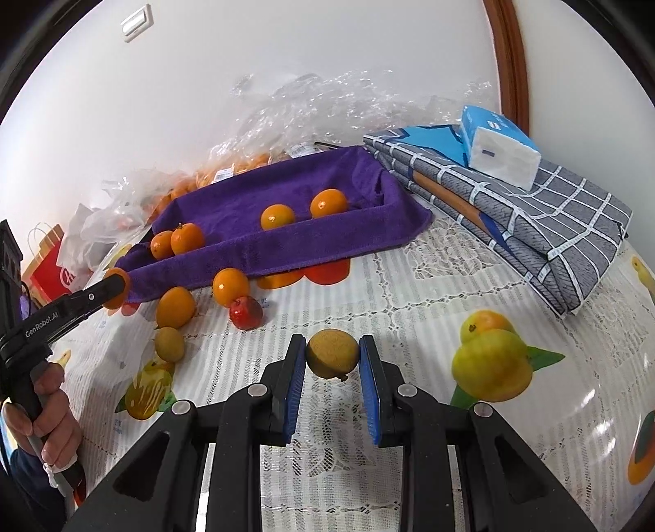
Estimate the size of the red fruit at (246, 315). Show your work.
Physical size ≈ 2.5 cm
Opposite edges: (236, 299), (255, 328)
Size in the image = sqrt((255 - 236)^2 + (328 - 299)^2) = 35 px
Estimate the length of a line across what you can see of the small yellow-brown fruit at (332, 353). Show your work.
Physical size ≈ 2.3 cm
Opposite edges: (331, 378), (334, 328)
Size in the image = sqrt((334 - 331)^2 + (378 - 328)^2) = 50 px
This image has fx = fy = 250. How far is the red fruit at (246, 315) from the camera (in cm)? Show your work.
Depth = focal length * physical size / size in the image = 250 * 2.5 / 35 = 17.9 cm
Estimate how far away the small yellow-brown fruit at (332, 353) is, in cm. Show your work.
Depth = focal length * physical size / size in the image = 250 * 2.3 / 50 = 11.5 cm
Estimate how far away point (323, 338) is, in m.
0.112
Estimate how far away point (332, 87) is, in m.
0.390
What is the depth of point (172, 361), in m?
0.159
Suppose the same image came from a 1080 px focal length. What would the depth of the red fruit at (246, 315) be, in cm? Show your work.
Depth = focal length * physical size / size in the image = 1080 * 2.5 / 35 = 77.1 cm
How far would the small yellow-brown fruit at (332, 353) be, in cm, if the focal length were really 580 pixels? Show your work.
Depth = focal length * physical size / size in the image = 580 * 2.3 / 50 = 26.7 cm
